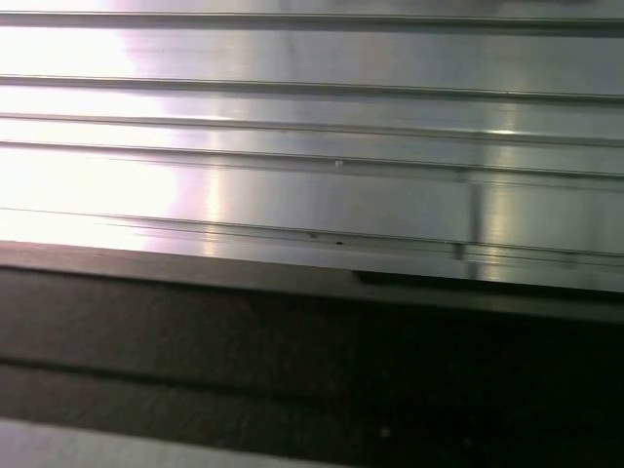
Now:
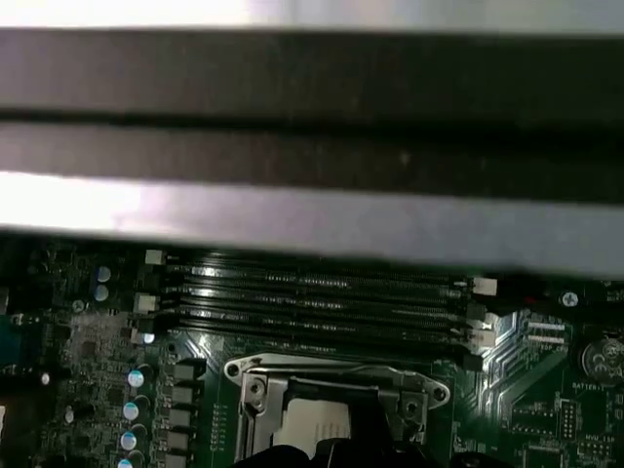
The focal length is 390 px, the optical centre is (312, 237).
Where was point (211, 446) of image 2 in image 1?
out of view
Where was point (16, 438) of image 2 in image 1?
out of view
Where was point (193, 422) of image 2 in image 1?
out of view
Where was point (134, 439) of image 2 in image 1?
out of view
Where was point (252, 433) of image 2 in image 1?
out of view
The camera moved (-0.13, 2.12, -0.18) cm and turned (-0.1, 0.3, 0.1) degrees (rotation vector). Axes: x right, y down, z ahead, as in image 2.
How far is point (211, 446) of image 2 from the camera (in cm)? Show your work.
Same point in image 1: out of view, so can't triangulate
Estimated depth ≈ 18.0 cm
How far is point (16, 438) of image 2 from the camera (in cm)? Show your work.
Same point in image 1: out of view, so can't triangulate
Estimated depth ≈ 17.5 cm
